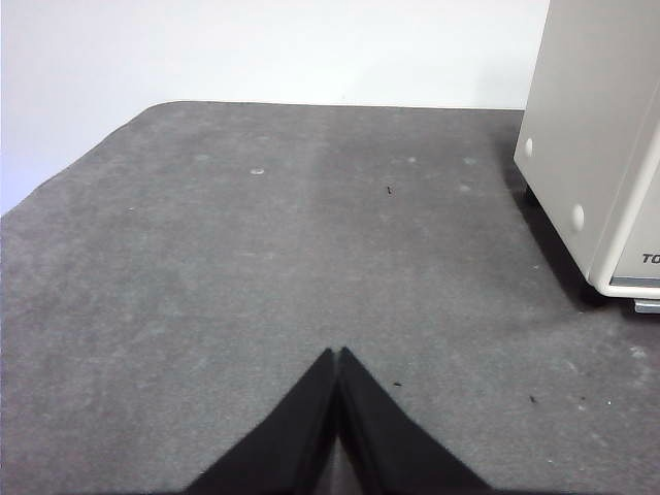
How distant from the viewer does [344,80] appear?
67.3 centimetres

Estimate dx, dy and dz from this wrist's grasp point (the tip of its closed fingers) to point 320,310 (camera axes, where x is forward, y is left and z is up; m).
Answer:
(0.193, 0.013, -0.013)

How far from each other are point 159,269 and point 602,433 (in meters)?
0.303

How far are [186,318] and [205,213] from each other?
0.462 ft

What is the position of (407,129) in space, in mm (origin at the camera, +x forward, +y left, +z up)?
(621, -93, 158)

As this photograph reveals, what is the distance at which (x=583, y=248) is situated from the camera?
0.305 m

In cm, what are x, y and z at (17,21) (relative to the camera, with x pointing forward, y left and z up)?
(64.4, 44.4, 31.5)

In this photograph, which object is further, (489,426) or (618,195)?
(618,195)

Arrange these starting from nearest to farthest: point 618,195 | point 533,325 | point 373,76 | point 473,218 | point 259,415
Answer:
point 259,415, point 618,195, point 533,325, point 473,218, point 373,76

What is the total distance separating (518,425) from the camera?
243mm

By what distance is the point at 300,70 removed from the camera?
66.8 cm

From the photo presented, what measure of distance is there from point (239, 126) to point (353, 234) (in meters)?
0.307

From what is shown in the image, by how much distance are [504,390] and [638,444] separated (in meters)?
0.067

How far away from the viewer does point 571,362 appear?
280mm

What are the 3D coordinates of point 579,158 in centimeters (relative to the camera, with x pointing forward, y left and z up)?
(31.6, -16.2, 6.0)

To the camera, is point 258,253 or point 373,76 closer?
point 258,253

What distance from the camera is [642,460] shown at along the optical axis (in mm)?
227

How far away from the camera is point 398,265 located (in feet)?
1.184

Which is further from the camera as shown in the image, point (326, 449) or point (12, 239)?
point (12, 239)

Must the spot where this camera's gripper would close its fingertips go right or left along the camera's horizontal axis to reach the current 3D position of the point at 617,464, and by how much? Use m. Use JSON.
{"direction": "right", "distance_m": 0.133}

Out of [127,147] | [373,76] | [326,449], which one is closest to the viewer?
[326,449]

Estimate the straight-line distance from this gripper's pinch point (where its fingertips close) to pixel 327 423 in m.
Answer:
0.024

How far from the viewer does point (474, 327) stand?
30.5cm

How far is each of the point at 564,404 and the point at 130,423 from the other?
230 millimetres

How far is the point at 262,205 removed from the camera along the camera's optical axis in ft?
1.441

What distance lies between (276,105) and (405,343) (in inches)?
20.01

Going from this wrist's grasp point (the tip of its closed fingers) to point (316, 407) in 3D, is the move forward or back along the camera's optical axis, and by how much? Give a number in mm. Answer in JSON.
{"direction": "back", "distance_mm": 33}
